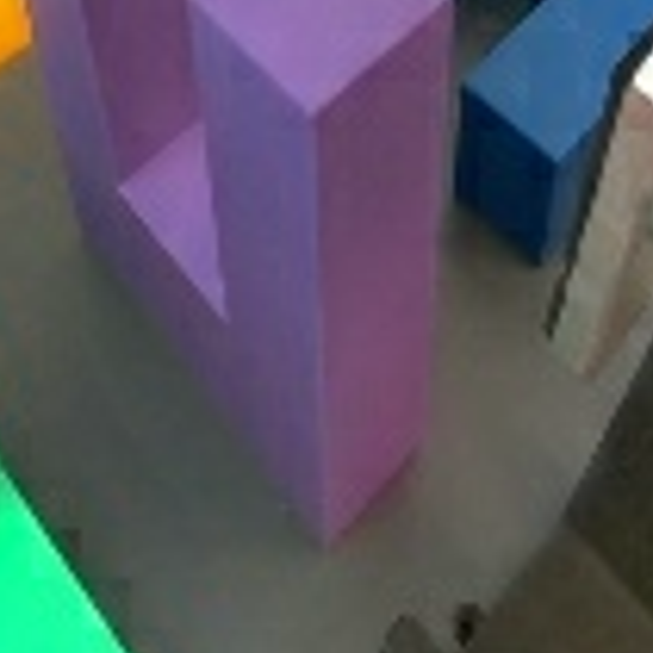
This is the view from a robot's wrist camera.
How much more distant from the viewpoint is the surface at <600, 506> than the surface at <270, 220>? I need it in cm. 4.3 centimeters.
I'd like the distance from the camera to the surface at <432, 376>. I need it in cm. 23.9 centimeters.
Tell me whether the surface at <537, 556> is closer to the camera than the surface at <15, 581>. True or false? False.
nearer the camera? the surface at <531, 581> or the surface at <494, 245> The surface at <531, 581>.
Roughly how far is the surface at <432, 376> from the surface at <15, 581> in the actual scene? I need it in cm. 11.0 centimeters.
